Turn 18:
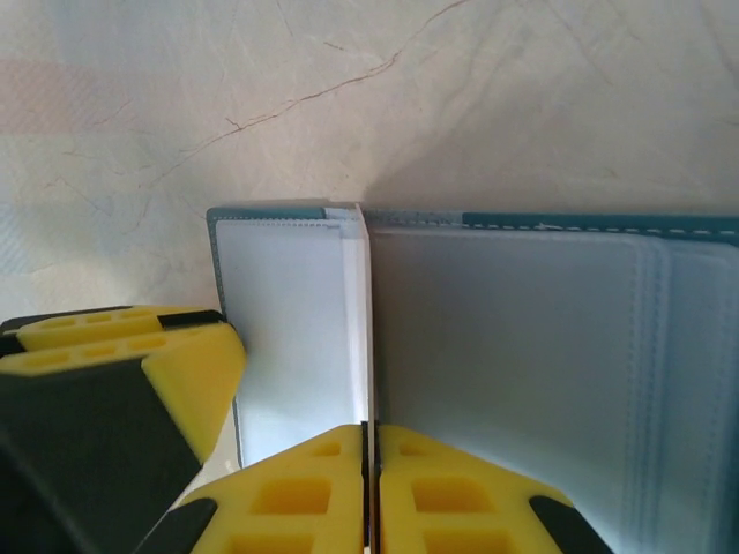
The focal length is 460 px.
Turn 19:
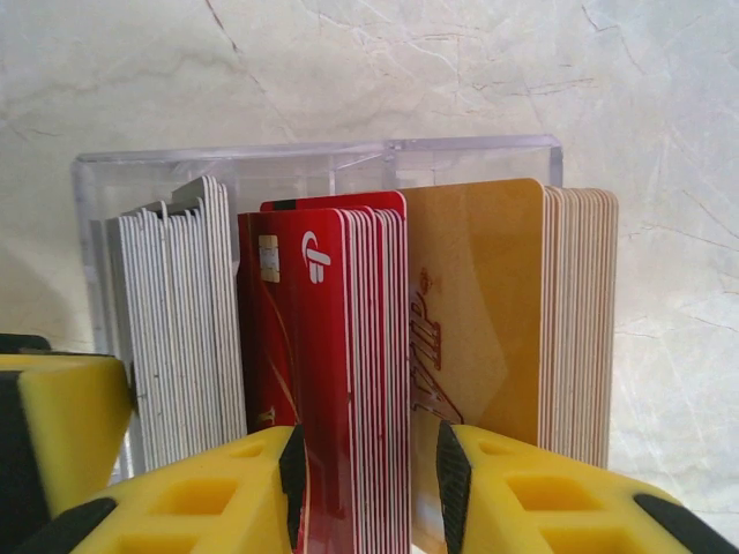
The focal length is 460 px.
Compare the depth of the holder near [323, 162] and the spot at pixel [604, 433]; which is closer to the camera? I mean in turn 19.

the spot at pixel [604, 433]

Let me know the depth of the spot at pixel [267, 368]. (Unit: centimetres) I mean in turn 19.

11.3 centimeters

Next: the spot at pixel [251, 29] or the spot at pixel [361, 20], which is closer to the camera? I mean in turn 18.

the spot at pixel [361, 20]

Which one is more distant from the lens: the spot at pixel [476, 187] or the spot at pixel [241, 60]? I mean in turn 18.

the spot at pixel [241, 60]

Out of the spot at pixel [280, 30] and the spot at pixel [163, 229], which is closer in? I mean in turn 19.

the spot at pixel [163, 229]

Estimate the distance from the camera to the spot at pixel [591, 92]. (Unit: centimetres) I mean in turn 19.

15.4 centimeters

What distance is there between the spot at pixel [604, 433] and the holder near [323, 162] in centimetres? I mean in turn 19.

10.8 centimeters

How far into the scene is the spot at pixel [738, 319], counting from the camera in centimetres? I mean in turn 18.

7.3 centimeters

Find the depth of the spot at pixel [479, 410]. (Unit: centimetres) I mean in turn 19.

8.9 centimeters

